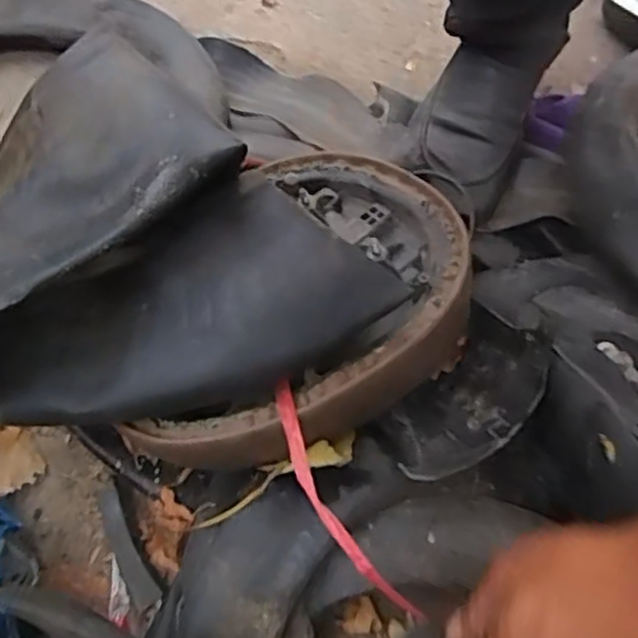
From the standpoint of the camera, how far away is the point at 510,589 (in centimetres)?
32.2

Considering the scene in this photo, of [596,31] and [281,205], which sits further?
[596,31]

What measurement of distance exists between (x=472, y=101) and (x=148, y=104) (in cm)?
34.4

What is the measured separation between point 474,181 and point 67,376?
15.41 inches

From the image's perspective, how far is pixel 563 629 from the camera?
0.29m

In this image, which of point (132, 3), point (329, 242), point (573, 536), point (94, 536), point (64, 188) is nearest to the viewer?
point (573, 536)

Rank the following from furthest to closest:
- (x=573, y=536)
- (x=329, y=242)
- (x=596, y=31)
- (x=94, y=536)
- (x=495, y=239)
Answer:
1. (x=596, y=31)
2. (x=495, y=239)
3. (x=94, y=536)
4. (x=329, y=242)
5. (x=573, y=536)

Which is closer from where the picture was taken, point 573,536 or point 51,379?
point 573,536

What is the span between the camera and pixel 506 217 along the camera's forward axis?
2.091 ft

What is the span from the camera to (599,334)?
0.52 metres

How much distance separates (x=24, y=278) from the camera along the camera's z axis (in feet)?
1.27

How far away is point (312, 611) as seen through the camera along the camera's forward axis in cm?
46.3

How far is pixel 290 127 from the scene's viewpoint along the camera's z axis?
680mm

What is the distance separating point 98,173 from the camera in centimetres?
39.9

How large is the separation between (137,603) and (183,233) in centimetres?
25.8

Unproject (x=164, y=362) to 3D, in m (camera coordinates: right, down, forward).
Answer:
(-0.095, 0.027, 0.437)

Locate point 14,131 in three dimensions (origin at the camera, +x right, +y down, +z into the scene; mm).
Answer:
(-188, -115, 434)

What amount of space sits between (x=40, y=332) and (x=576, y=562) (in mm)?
332

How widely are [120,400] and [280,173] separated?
0.806 feet

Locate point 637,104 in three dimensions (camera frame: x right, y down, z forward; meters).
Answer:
(0.264, -0.178, 0.618)

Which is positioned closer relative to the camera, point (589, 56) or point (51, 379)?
point (51, 379)

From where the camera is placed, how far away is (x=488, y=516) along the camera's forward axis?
0.47 meters

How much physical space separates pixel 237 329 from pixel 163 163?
0.10m
